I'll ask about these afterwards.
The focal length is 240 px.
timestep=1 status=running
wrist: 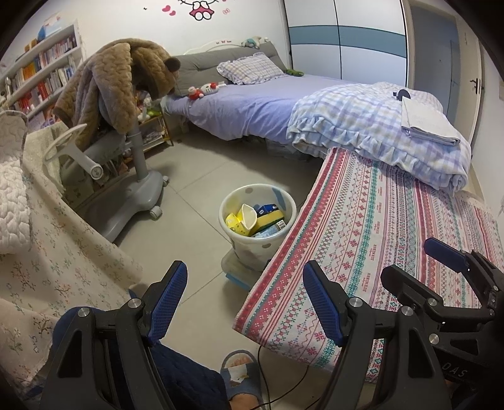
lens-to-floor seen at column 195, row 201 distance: 101 centimetres
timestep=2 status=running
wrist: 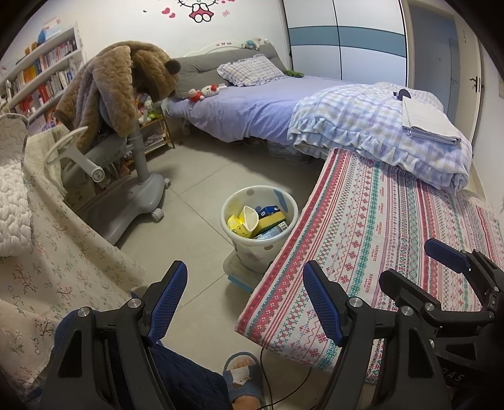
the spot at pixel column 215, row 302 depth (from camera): 63 centimetres
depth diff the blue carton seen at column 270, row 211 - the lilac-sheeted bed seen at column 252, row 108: -41 centimetres
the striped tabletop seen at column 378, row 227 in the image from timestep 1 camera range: 37 centimetres
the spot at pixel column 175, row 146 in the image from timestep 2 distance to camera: 163 centimetres
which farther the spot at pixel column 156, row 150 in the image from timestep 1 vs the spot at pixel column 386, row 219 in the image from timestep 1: The spot at pixel column 156, row 150 in the image from timestep 1
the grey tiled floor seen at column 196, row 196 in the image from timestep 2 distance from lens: 106 centimetres
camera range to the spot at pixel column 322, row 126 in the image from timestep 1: 61 centimetres
